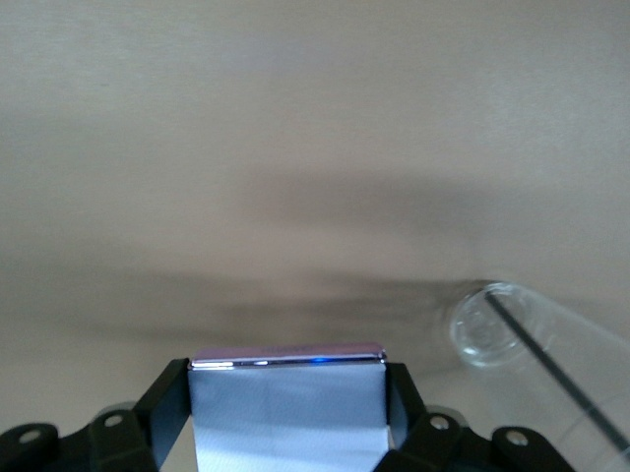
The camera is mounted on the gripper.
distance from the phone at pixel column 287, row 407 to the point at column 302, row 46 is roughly 0.173 m
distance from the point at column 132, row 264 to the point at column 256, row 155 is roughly 0.098 m
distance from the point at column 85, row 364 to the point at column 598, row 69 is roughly 0.358 m
